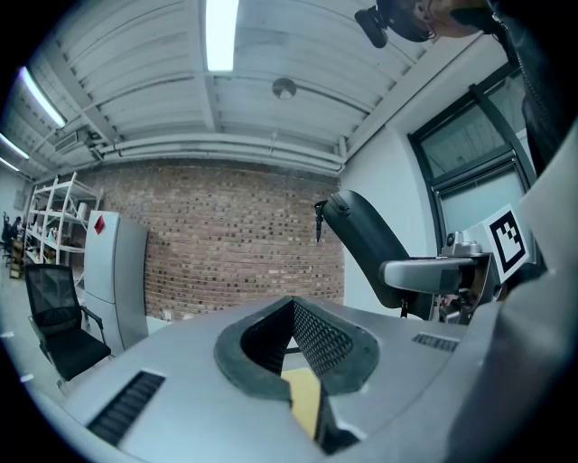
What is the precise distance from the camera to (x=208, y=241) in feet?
4.738

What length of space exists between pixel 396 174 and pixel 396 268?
4.890ft

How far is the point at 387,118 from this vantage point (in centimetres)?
103.2

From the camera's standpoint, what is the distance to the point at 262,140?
1.370 meters

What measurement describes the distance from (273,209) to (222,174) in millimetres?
824

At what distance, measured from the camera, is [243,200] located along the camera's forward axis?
164.0 centimetres

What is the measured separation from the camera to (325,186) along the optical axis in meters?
2.011

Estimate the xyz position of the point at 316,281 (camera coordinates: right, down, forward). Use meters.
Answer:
(0.330, 0.681, 1.704)

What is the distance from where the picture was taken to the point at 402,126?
100.9 cm

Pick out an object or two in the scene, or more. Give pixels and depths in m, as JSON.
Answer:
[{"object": "held case", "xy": [366, 244], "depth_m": 0.141}]

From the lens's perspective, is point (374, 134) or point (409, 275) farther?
point (374, 134)

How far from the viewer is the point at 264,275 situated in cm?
155.0

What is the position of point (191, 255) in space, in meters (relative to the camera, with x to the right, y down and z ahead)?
(-1.161, 0.299, 1.361)

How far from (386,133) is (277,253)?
1.906 m

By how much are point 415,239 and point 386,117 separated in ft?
4.251

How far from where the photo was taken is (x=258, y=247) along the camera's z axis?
5.222 ft

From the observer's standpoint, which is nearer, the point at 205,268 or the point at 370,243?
the point at 370,243

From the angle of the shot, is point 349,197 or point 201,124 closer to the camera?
point 349,197
